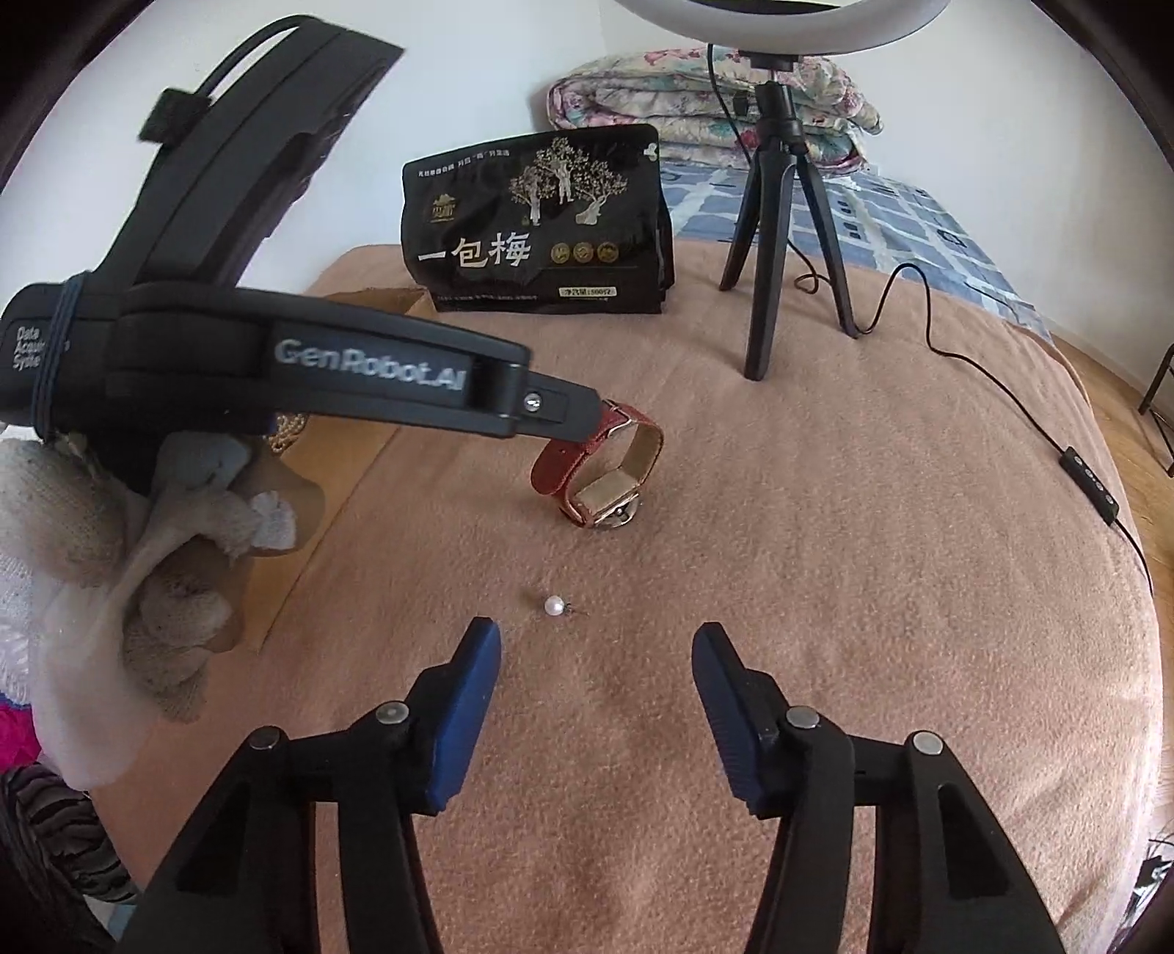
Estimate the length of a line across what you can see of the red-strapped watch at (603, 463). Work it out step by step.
True size: about 5.6 cm
Edges: (565, 513), (642, 414)
Size in the image = sqrt((642 - 565)^2 + (513 - 414)^2) = 125 px
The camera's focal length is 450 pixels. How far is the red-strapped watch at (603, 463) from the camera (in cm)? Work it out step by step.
Depth = focal length * true size / size in the image = 450 * 5.6 / 125 = 20.2 cm
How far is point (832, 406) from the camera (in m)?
0.250
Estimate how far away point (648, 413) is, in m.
0.259
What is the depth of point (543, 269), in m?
0.326
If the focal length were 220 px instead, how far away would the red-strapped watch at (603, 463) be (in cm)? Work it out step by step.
Depth = focal length * true size / size in the image = 220 * 5.6 / 125 = 9.9 cm
